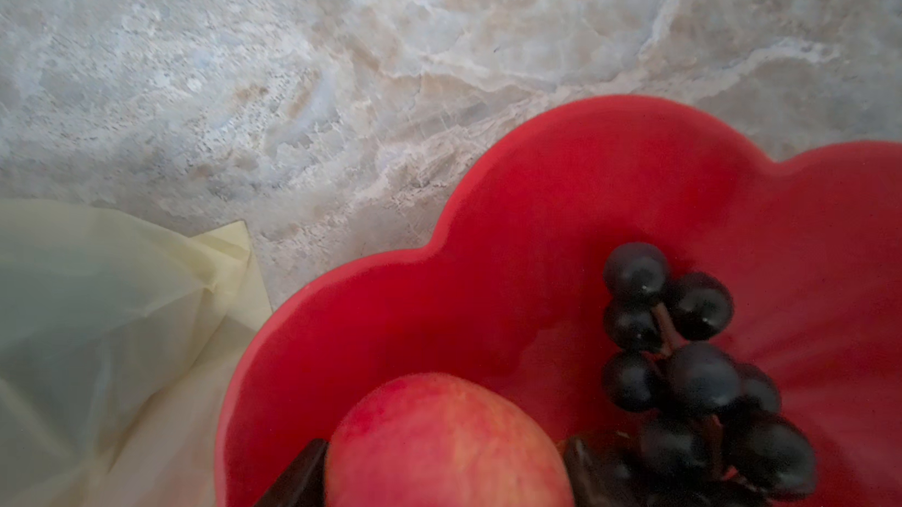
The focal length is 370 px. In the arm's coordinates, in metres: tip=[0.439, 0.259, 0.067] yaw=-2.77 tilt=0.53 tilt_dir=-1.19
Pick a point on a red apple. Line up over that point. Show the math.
Red apple: at (443, 468)
Spot straight below the gripper: (444, 450)
Gap right in the picture ≈ 0.000 m
Gap up in the picture ≈ 0.010 m (as if seen from straight overhead; perspective puts the point's pixel below the landing spot)
Picture right, in the arm's axes = (cos(yaw), sin(yaw)) = (cos(-2.77), sin(-2.77)) = (-0.932, -0.363)
Picture up, in the arm's axes = (-sin(yaw), cos(yaw)) = (0.363, -0.932)
Move = gap right × picture right + gap up × picture up = 0.000 × (-0.932, -0.363) + 0.010 × (0.363, -0.932) = (0.004, -0.009) m
New position = tip + move = (0.439, 0.259) + (0.004, -0.009) = (0.443, 0.250) m
Distance to move = √(0.004² + (-0.009)²) = 0.010 m
Lined up to begin with (within 0.02 m)? 0.010 < 0.02, so yes
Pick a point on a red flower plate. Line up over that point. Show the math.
Red flower plate: at (838, 238)
Spot straight below the gripper: (444, 450)
Gap right in the picture ≈ 0.107 m
Gap up in the picture ≈ 0.052 m
Picture right, in the arm's axes = (cos(yaw), sin(yaw)) = (cos(-2.77), sin(-2.77)) = (-0.932, -0.363)
Picture up, in the arm's axes = (-sin(yaw), cos(yaw)) = (0.363, -0.932)
Move = gap right × picture right + gap up × picture up = 0.107 × (-0.932, -0.363) + 0.052 × (0.363, -0.932) = (-0.081, -0.087) m
New position = tip + move = (0.439, 0.259) + (-0.081, -0.087) = (0.358, 0.172) m
Distance to move = √((-0.081)² + (-0.087)²) = 0.119 m
Lined up to begin with (within 0.02 m)? 0.119 ≥ 0.02, so no
